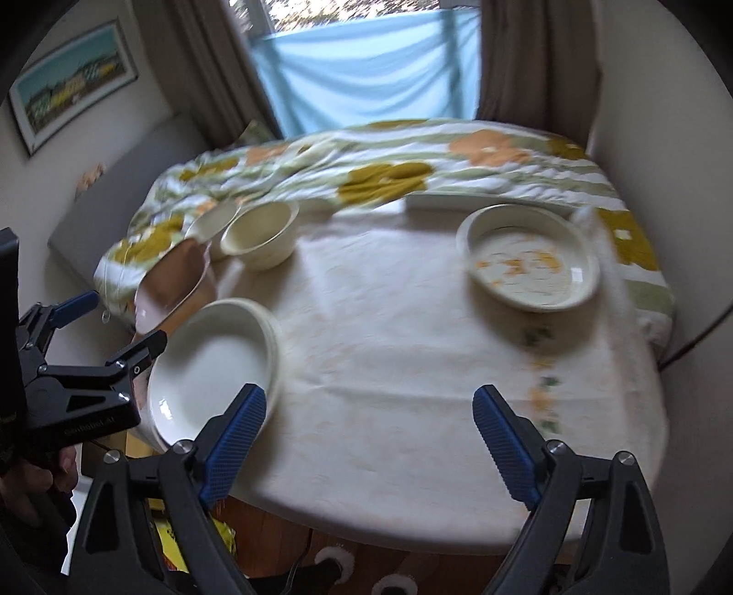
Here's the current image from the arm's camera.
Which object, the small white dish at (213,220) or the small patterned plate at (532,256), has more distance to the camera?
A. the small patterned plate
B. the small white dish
B
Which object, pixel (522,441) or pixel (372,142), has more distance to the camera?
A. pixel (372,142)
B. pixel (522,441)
A
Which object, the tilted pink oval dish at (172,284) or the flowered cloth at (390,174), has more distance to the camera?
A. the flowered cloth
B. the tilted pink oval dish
A
